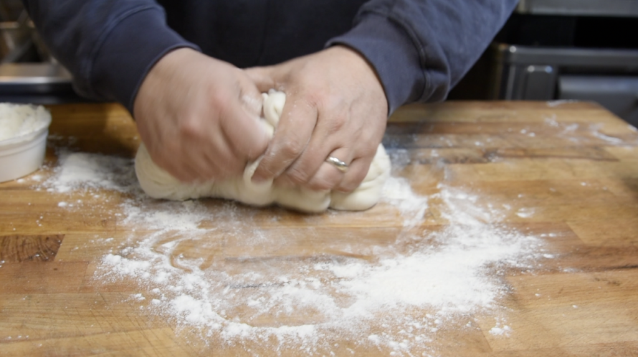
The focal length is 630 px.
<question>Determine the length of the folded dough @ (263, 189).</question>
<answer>About 25.5 cm</answer>
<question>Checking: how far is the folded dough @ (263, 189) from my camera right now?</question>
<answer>About 61.4 cm</answer>
